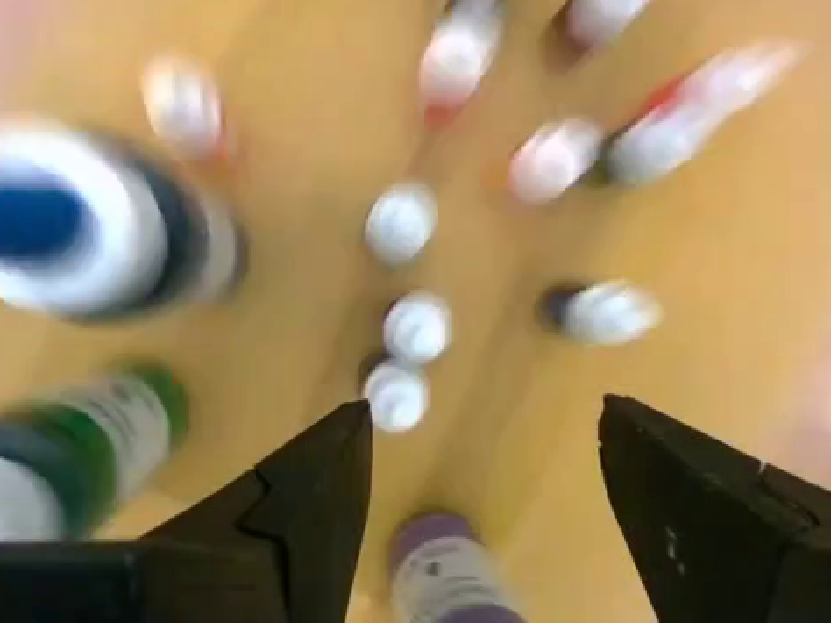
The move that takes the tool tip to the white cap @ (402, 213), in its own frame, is 1.7 centimeters left, 3.0 centimeters up and 4.8 centimeters forward.
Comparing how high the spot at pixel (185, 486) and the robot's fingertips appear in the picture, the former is lower.
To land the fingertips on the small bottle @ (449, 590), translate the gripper 0.5 centimeters left, 6.6 centimeters down and 2.0 centimeters forward.
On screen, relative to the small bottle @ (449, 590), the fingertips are higher.
